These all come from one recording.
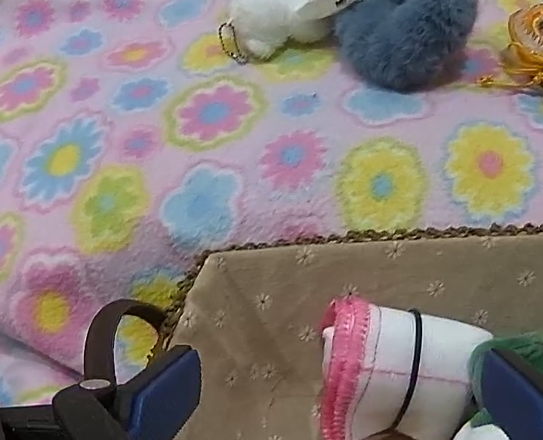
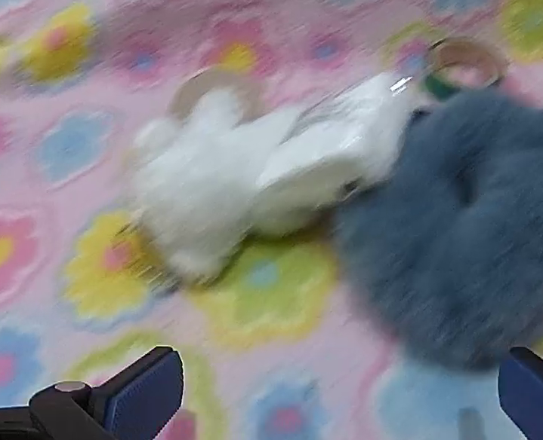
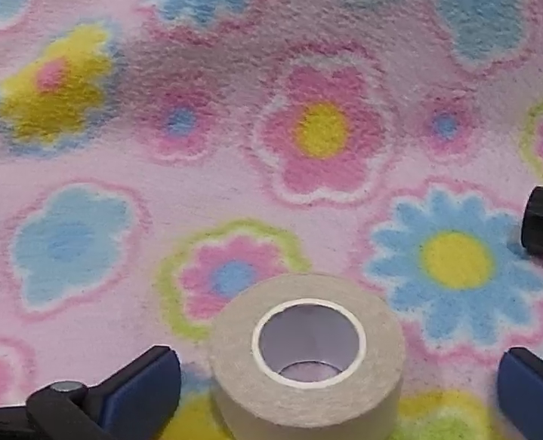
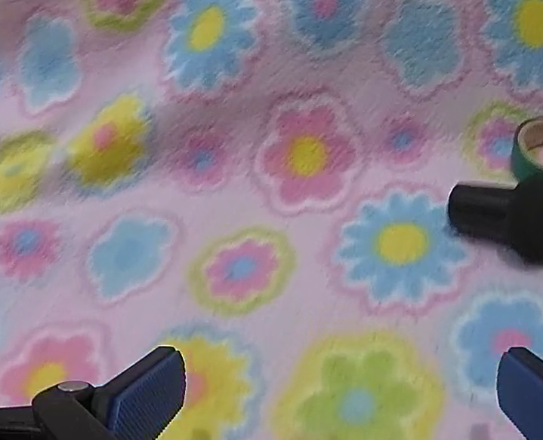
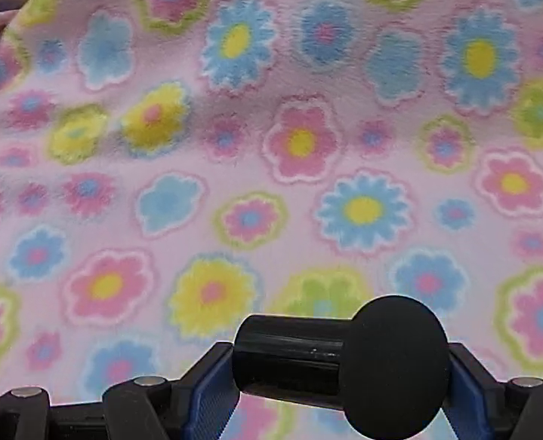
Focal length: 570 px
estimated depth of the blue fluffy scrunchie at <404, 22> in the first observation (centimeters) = 34
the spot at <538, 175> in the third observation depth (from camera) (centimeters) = 22
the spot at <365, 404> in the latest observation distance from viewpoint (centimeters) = 13
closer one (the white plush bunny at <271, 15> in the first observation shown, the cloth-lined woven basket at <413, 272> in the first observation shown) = cloth-lined woven basket
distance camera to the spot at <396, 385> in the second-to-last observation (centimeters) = 20
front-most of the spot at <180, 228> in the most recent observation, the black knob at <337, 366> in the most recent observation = black knob at <337, 366> in the most recent observation
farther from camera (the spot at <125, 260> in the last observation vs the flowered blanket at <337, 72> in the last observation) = flowered blanket at <337, 72> in the last observation
